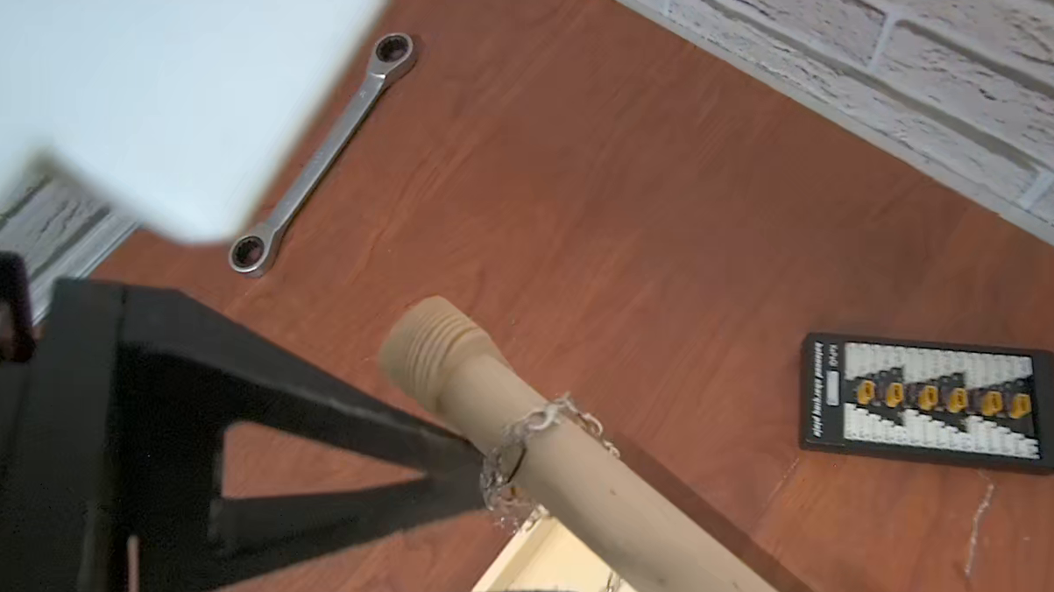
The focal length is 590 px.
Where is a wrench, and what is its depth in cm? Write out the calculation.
Pixel: (252, 252)
Opposite edges: (239, 273), (408, 35)
Span in pixels = √((408 - 239)² + (273 - 35)²) = 292 px
Actual span ≈ 22.8 cm
Distance = focal length × actual span / span in pixels = 590 × 22.8 / 292 = 46.1 cm
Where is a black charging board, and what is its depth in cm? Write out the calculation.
Pixel: (895, 398)
Opposite edges: (929, 461), (940, 343)
Span in pixels = √((940 - 929)² + (461 - 343)²) = 119 px
Actual span ≈ 6.9 cm
Distance = focal length × actual span / span in pixels = 590 × 6.9 / 119 = 34.2 cm
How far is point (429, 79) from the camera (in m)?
0.48
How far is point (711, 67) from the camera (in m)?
0.46
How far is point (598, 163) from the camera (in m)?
0.44
